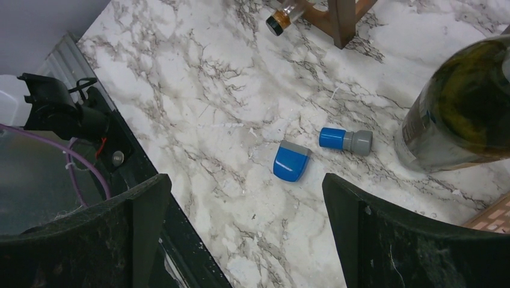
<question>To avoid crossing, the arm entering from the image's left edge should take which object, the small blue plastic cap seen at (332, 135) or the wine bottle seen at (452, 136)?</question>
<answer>The small blue plastic cap</answer>
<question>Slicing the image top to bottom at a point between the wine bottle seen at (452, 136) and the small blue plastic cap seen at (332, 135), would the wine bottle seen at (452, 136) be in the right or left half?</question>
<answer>Right</answer>
